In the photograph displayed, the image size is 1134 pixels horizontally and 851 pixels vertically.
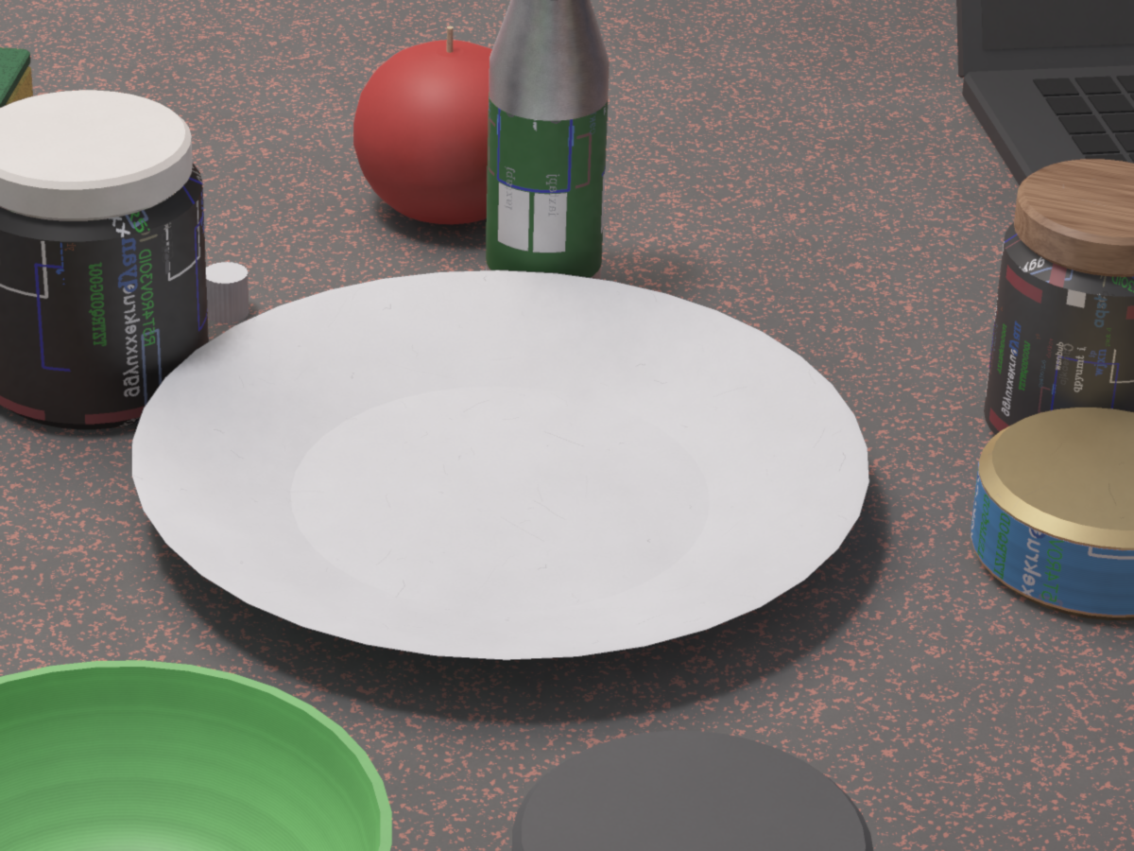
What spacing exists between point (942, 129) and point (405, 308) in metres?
0.302

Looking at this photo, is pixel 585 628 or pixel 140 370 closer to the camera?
pixel 585 628

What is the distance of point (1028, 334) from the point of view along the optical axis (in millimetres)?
1036

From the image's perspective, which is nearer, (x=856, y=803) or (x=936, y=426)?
(x=856, y=803)

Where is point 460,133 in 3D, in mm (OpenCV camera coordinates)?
(-41, -113, 1162)

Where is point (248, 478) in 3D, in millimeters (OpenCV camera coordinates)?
(-109, 18, 1024)

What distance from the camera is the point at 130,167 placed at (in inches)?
40.30

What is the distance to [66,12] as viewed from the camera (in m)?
1.377

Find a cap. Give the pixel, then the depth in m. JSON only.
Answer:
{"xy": [227, 292], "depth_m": 1.127}

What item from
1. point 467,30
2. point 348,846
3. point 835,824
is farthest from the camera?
point 467,30

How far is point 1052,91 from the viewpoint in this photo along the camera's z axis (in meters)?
1.303

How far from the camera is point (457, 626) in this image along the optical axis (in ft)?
3.121

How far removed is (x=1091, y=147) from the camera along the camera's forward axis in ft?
4.119

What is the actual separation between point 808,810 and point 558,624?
0.284 metres

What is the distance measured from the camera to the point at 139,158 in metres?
1.030

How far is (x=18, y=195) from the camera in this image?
1018 millimetres

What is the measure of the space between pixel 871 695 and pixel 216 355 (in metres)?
0.277

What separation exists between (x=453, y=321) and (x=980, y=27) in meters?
0.335
